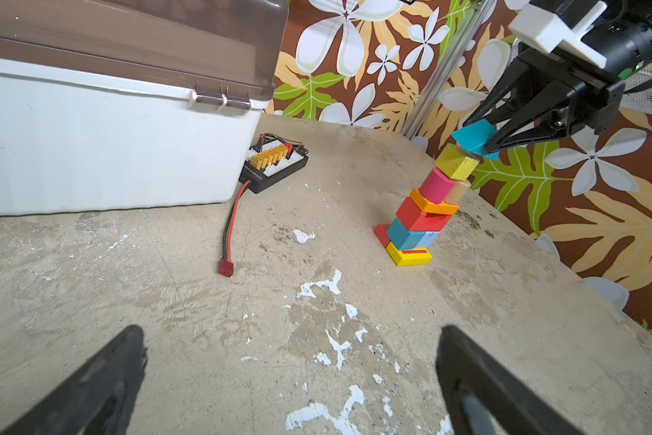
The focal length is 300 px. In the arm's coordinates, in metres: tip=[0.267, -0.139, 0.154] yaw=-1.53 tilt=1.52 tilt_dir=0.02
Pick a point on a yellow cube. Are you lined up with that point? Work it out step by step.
Yellow cube: at (456, 163)
Going straight down, the gripper lands: below the picture
Error right in the picture: about 0.201 m
Error up in the picture: about 0.238 m
Picture right, in the arm's axes = (cos(yaw), sin(yaw)) = (cos(-1.53), sin(-1.53)) = (0.041, -0.999)
Picture up, in the arm's axes = (-sin(yaw), cos(yaw)) = (0.999, 0.041)
Move = error right * picture right + error up * picture up = 0.201 * (0.041, -0.999) + 0.238 * (0.999, 0.041) = (0.246, -0.191) m
Goal = tip + move = (0.267, -0.139) + (0.246, -0.191) = (0.513, -0.330) m
Length of the move = sqrt(0.246^2 + (-0.191)^2) = 0.311 m
Lined up (within 0.02 m)? 0.311 >= 0.02, so no
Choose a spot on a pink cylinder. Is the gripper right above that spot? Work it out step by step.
Pink cylinder: at (437, 185)
Going straight down, the gripper lands: below the picture
Error right in the picture: about 0.196 m
Error up in the picture: about 0.239 m
Picture right, in the arm's axes = (cos(yaw), sin(yaw)) = (cos(-1.53), sin(-1.53)) = (0.041, -0.999)
Picture up, in the arm's axes = (-sin(yaw), cos(yaw)) = (0.999, 0.041)
Move = error right * picture right + error up * picture up = 0.196 * (0.041, -0.999) + 0.239 * (0.999, 0.041) = (0.247, -0.186) m
Goal = tip + move = (0.267, -0.139) + (0.247, -0.186) = (0.514, -0.325) m
Length of the move = sqrt(0.247^2 + (-0.186)^2) = 0.309 m
Lined up (within 0.02 m)? 0.309 >= 0.02, so no
